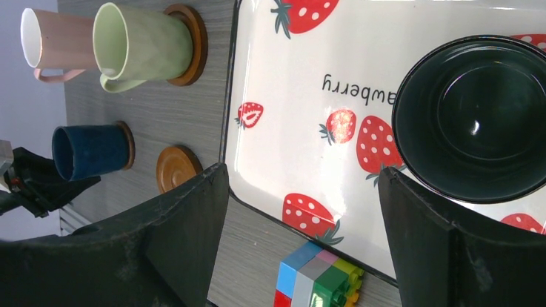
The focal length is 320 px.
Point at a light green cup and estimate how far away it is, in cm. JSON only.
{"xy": [141, 39], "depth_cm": 35.8}
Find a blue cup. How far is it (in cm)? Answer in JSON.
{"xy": [92, 147], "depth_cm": 50.5}
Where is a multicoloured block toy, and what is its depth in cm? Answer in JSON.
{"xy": [318, 282], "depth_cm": 28.1}
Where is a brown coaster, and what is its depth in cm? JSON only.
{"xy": [178, 10], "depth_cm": 42.5}
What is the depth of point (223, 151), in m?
0.41
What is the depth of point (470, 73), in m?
0.23
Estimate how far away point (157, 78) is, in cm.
41.5
